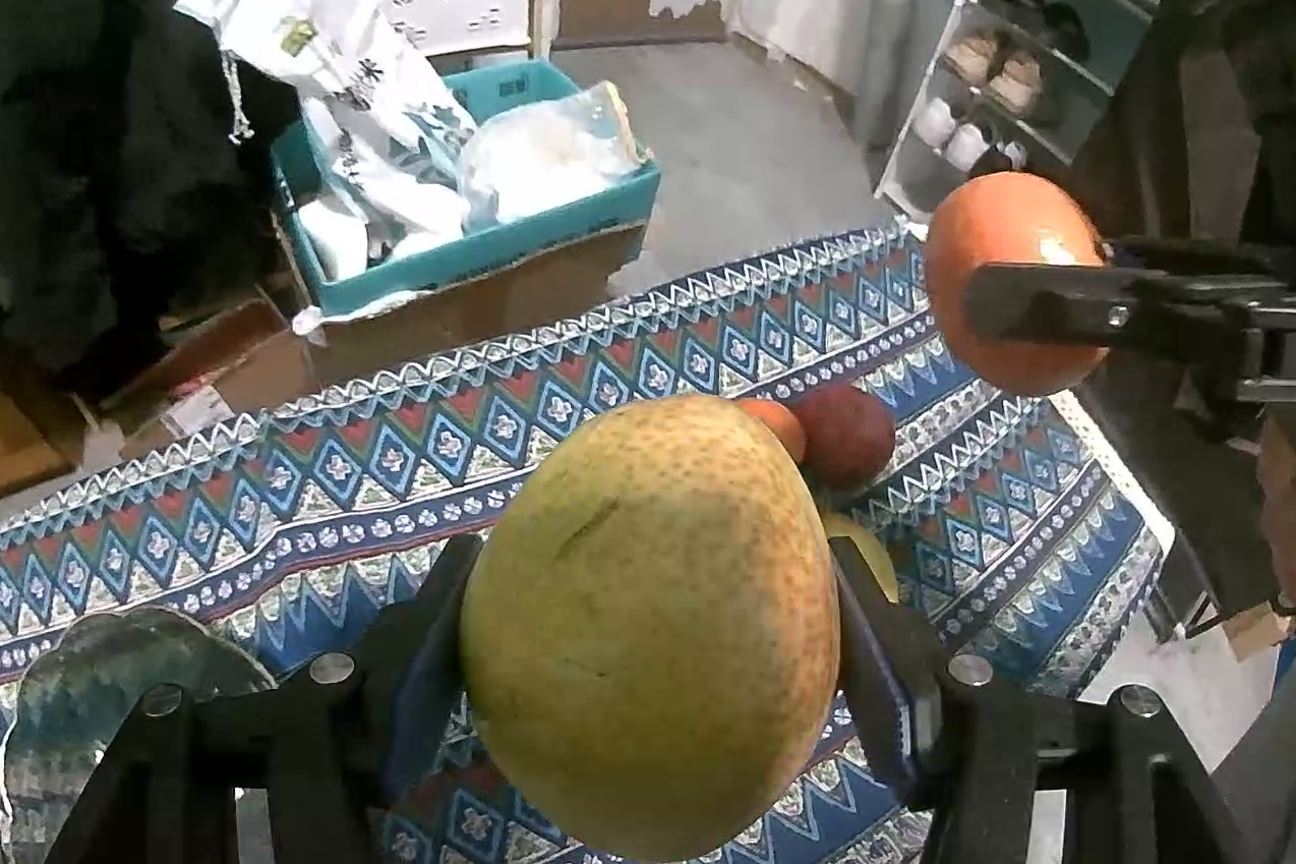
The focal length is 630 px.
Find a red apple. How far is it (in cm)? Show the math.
Location: (846, 429)
Edges: (835, 384), (860, 485)
Apparent size = √((860 − 835)² + (485 − 384)²) = 104 px
Physical size ≈ 6.6 cm
Depth = focal length × physical size ÷ apparent size = 630 × 6.6 ÷ 104 = 40.0 cm
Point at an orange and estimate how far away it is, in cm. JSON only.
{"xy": [1001, 225], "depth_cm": 13.7}
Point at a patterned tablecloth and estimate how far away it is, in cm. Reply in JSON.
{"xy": [326, 479], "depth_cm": 31.6}
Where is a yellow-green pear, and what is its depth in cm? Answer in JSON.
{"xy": [640, 623], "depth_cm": 7.1}
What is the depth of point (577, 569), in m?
0.077
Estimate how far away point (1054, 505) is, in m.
0.409
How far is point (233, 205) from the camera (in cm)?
49.5
